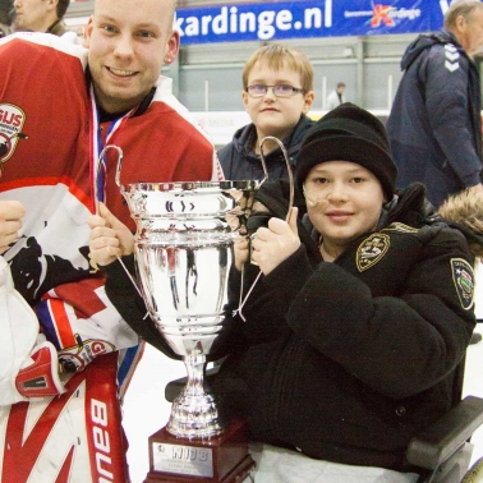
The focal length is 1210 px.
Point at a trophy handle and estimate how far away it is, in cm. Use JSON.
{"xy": [119, 187], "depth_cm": 189.3}
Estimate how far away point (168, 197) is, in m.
1.797
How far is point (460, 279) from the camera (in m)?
1.899
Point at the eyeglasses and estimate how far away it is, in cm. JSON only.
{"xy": [275, 88], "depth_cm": 277.7}
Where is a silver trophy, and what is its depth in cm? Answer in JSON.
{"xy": [192, 318], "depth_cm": 186.3}
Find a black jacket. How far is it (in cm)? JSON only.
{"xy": [346, 339], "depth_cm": 181.6}
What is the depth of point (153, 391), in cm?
327.5
